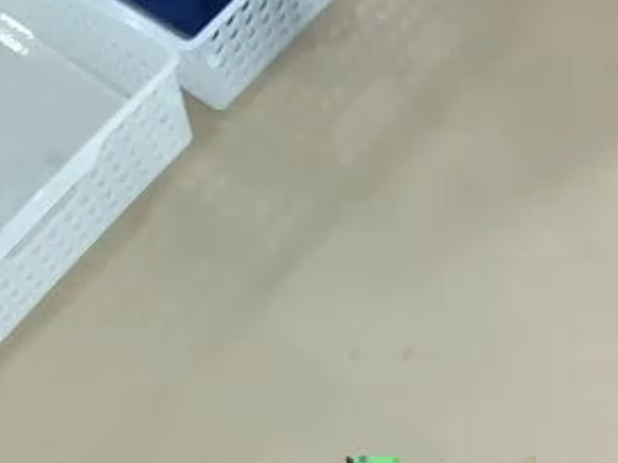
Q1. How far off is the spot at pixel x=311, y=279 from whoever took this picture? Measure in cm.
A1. roughly 42.7 cm

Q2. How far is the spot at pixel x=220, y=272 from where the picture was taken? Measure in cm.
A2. roughly 43.6 cm

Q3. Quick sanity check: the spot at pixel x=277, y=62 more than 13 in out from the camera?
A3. yes

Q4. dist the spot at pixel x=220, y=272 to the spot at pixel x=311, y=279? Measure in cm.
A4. roughly 4.9 cm

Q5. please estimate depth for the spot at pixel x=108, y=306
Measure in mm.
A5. roughly 436 mm

